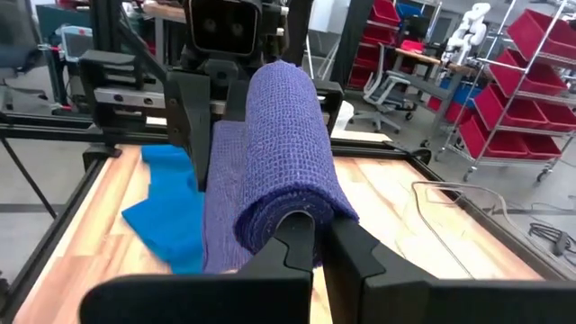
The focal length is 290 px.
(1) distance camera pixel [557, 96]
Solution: About 2.70 meters.
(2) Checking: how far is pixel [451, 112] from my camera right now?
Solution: About 3.23 meters.
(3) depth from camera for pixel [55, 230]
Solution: About 0.38 meters.
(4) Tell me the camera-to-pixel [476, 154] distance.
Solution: About 2.84 meters.
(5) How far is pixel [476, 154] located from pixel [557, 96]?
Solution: About 0.87 meters.
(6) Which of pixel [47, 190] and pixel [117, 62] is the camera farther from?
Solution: Pixel [47, 190].
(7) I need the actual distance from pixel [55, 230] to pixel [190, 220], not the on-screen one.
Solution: About 0.17 meters.
